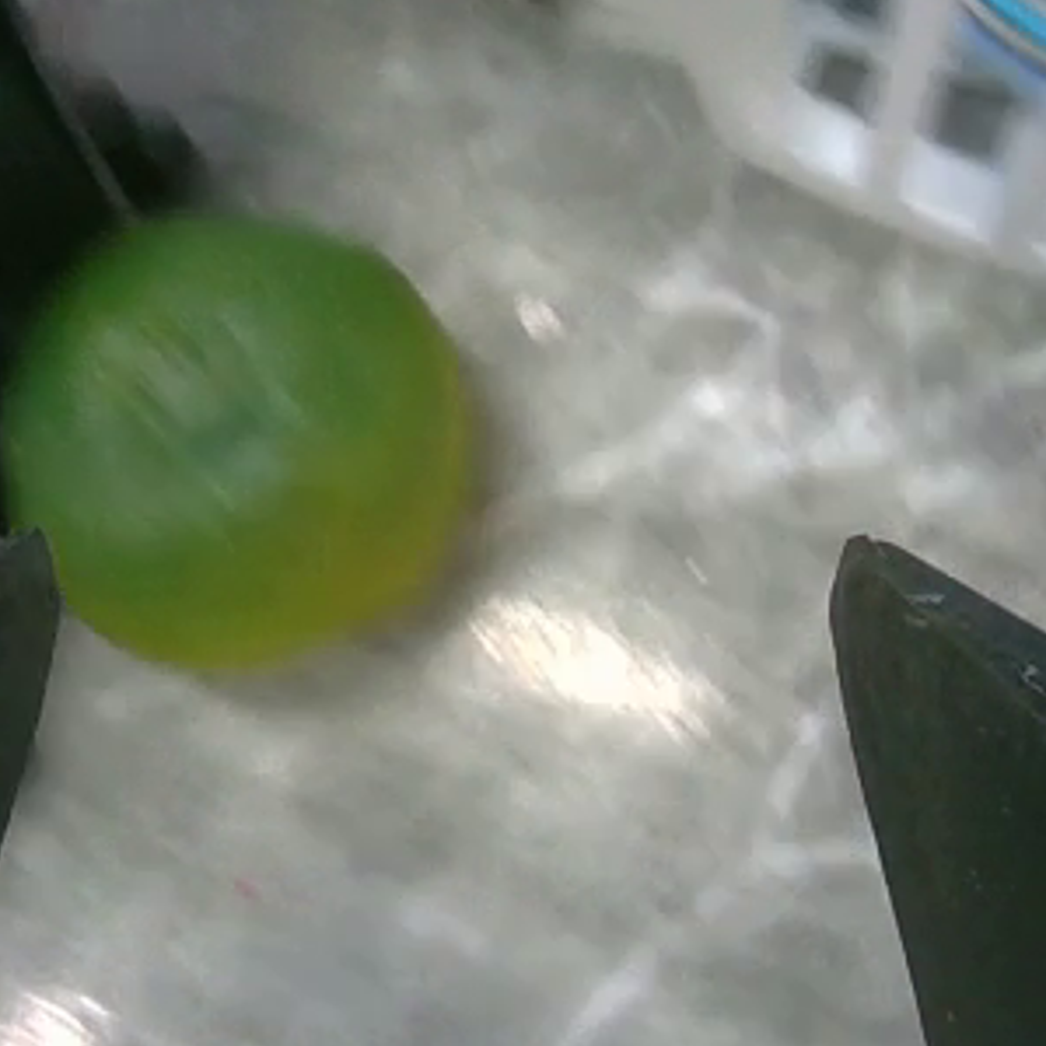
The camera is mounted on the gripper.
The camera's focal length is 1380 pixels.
How wide does the hand have to open to take the green plastic lime near <236, 418>?
Approx. 7.3 cm
